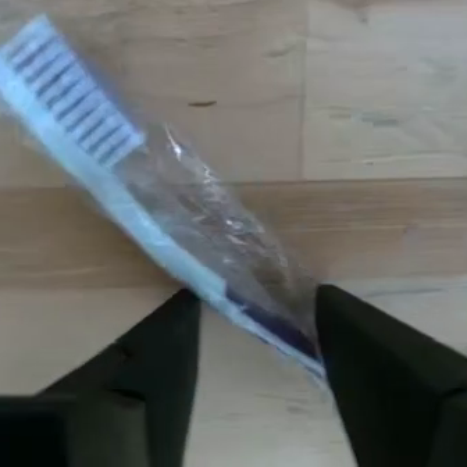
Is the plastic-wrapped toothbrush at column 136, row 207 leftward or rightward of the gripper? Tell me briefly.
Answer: Left, that's it.
